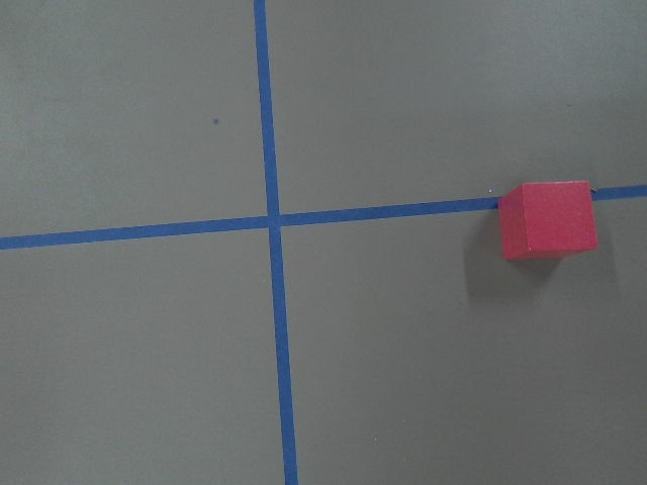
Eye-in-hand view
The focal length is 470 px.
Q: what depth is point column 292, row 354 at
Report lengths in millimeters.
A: Its depth is about 376 millimetres.
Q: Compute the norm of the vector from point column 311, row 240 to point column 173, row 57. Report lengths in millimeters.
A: My estimate is 206 millimetres.
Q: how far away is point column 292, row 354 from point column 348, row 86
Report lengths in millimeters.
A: About 232 millimetres.
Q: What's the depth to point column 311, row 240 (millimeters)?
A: About 389 millimetres.
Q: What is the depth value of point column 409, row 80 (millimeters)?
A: 408 millimetres from the camera.
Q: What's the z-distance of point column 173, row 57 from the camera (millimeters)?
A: About 414 millimetres.
